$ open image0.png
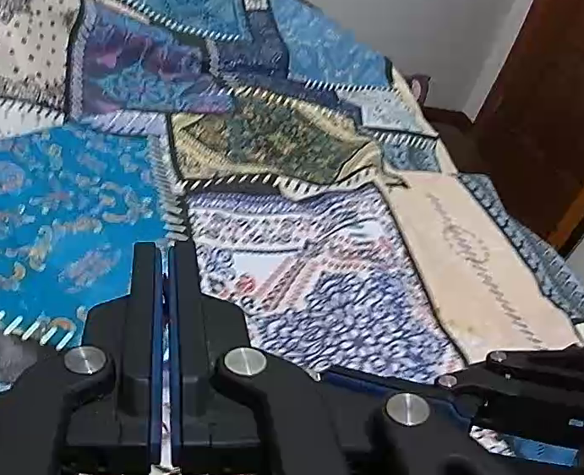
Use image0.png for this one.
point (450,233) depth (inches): 18.7
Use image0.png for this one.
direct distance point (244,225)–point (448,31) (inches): 76.1
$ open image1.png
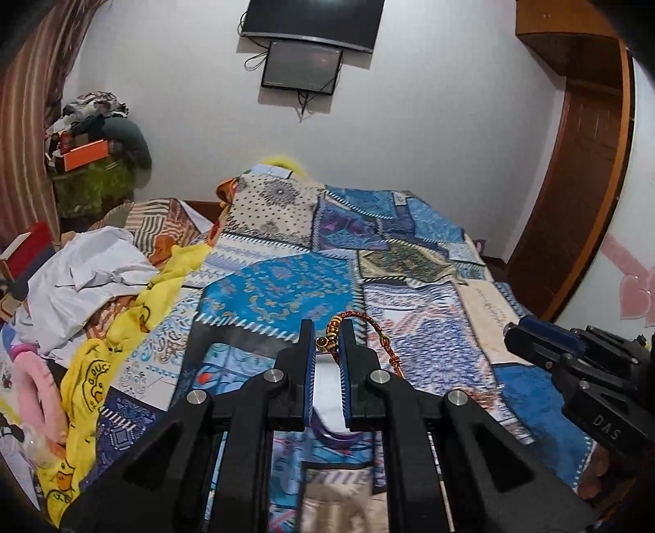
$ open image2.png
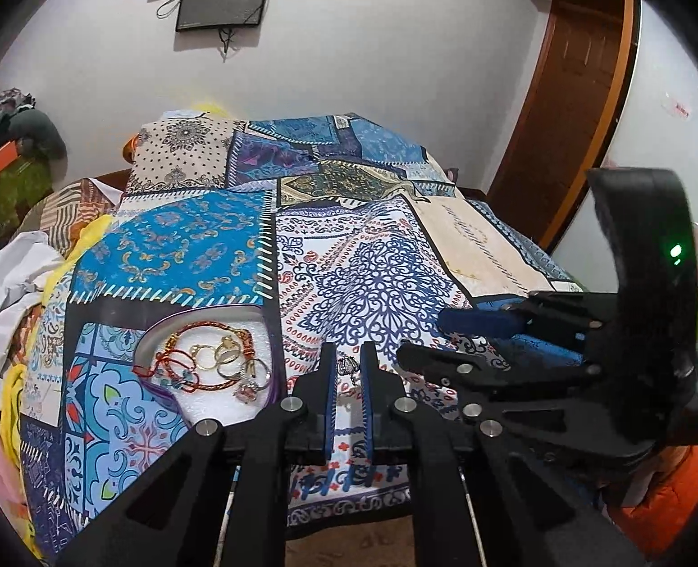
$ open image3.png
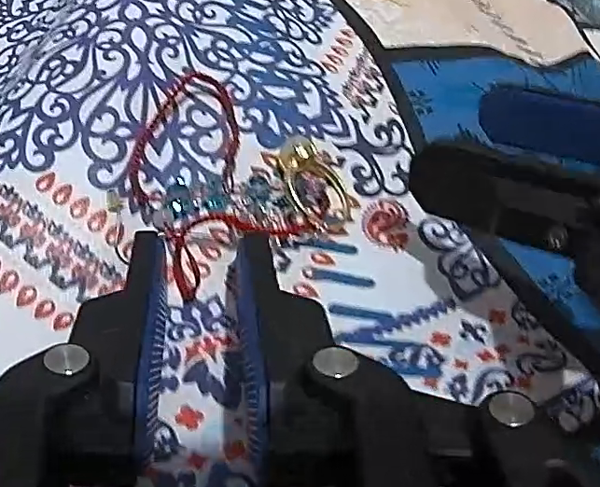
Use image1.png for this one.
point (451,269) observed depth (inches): 19.6
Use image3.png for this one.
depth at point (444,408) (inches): 3.3
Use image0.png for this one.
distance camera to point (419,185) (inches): 20.7
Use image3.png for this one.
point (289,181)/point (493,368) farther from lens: point (289,181)
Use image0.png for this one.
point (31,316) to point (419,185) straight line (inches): 15.5
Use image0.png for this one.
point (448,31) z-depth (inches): 78.3
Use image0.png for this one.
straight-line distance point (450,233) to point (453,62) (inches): 75.3
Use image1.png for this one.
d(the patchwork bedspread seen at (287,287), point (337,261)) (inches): 6.6
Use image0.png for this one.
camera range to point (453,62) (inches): 84.4
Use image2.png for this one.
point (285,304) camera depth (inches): 9.2
